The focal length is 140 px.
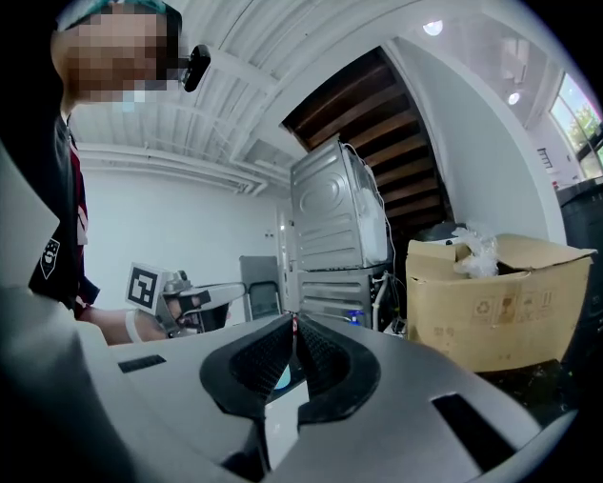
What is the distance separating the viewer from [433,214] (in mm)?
1615

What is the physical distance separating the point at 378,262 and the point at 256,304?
1.81 meters

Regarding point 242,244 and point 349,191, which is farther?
point 242,244

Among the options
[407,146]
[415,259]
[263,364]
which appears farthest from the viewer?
[407,146]

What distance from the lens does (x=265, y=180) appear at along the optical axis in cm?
210.6

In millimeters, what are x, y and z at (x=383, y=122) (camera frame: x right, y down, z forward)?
(847, -1230, 1114)

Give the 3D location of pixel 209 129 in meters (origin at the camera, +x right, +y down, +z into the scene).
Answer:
(-1.163, -1.416, 1.351)

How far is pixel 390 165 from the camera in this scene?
1.43 m

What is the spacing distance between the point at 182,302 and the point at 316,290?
780 millimetres

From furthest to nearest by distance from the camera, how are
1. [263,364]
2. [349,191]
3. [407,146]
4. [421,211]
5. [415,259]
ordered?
[421,211] → [407,146] → [349,191] → [415,259] → [263,364]

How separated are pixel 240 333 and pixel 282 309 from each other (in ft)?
8.08

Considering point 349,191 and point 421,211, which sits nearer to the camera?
point 349,191

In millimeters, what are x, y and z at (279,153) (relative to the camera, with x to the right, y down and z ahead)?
(-330, -1323, 1964)

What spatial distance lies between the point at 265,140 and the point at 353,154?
1.15 metres

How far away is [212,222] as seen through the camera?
76.41 inches

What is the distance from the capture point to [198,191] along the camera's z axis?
1848 millimetres

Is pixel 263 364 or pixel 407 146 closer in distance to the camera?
pixel 263 364

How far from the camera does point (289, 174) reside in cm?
210.1

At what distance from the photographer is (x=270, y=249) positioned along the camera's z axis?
252.3 cm

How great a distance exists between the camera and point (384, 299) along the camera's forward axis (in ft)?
2.21

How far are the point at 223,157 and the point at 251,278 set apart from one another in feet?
6.25

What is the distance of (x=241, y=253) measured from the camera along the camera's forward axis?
2.16 meters

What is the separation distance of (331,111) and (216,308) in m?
1.82
